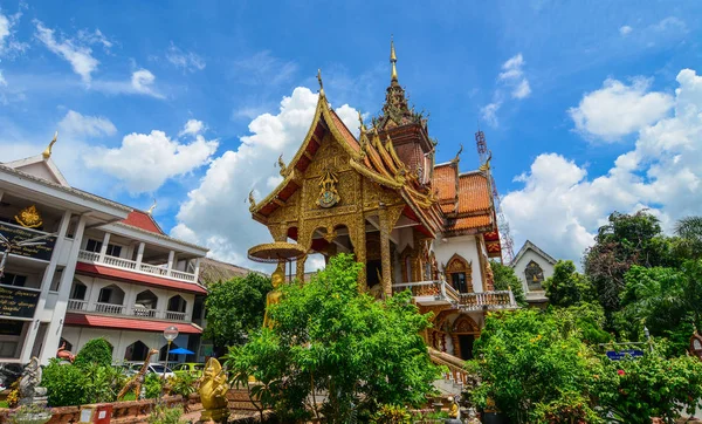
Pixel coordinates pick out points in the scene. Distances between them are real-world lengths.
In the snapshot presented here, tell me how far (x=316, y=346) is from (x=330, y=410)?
1.32m

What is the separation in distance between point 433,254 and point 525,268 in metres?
19.8

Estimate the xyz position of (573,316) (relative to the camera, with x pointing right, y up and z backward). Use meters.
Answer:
(9.40, -4.42, -16.66)

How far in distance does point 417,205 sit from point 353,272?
6.57 m

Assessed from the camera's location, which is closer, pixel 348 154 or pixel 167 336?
pixel 167 336

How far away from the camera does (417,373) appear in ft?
18.3

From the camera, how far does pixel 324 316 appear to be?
513 cm

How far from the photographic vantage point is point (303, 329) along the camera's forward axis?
5.38 meters

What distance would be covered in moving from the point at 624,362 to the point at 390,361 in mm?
3348

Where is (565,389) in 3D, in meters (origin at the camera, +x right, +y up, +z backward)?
(3.29, -2.72, -6.06)

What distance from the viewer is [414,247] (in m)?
13.9

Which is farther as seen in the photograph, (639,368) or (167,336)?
(167,336)

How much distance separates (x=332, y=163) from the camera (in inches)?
523

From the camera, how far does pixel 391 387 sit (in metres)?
5.37

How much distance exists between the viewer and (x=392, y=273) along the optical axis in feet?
47.8

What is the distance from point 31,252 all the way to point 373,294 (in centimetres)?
1172

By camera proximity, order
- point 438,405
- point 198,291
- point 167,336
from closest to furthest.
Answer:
point 438,405
point 167,336
point 198,291

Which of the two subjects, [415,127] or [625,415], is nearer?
[625,415]

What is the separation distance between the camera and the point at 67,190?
14.4 m

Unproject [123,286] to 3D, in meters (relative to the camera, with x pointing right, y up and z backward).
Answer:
(-10.01, -3.27, -17.38)

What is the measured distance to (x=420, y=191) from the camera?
14773 millimetres

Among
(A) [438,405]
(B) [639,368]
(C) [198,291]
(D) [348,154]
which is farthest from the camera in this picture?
(C) [198,291]

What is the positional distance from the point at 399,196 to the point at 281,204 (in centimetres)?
431
